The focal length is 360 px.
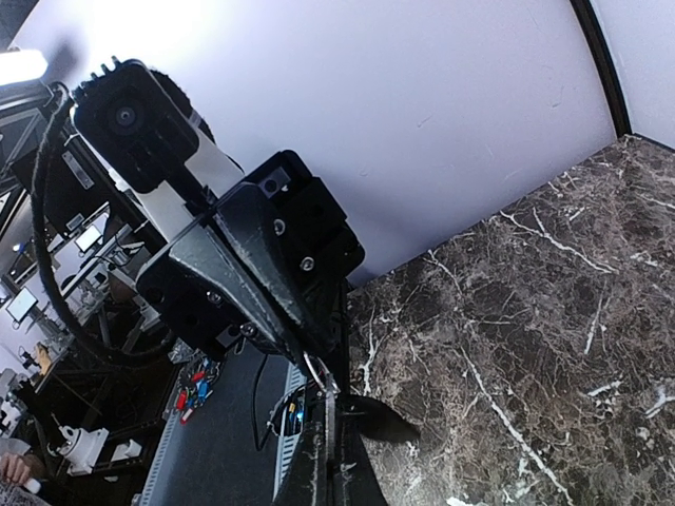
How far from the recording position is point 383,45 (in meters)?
0.558

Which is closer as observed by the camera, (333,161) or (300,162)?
(300,162)

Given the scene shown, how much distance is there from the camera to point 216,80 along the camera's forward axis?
0.586 meters

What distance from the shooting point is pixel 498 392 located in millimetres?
376

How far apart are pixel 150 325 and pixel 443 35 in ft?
4.366

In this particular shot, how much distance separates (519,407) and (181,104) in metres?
0.420

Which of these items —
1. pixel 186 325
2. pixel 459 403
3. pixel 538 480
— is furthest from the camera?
pixel 459 403

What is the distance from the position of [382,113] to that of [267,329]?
59.9 centimetres

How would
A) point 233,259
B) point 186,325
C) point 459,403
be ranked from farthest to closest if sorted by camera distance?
1. point 459,403
2. point 186,325
3. point 233,259

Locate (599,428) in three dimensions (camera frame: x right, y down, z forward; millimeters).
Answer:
(274, 176, 262)

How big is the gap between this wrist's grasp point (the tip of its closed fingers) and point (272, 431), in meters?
0.514

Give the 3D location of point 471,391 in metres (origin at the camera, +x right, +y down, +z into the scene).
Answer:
(0.179, 0.170, 0.401)

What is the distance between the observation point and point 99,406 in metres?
2.597

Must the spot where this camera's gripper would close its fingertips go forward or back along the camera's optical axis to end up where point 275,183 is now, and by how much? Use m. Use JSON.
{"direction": "forward", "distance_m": 0.080}

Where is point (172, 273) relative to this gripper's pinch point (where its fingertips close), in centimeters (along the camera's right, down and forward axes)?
(-6.9, -4.3, 5.7)

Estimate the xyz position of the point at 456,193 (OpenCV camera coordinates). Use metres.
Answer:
(0.256, -0.120, 0.683)

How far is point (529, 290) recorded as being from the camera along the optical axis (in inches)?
18.14

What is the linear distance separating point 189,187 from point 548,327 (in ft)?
1.442

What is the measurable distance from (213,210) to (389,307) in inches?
20.35

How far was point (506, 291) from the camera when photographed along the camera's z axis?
0.488 metres

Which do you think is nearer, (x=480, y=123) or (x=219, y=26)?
(x=219, y=26)

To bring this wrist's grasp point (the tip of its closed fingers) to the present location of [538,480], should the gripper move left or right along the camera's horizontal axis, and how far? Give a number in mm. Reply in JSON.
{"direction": "right", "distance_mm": 208}

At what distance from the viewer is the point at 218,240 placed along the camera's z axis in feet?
0.433

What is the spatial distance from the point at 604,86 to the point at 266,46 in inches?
27.19

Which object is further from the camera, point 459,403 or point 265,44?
point 265,44

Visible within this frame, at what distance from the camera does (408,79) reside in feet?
1.921

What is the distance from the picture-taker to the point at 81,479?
28.41 inches
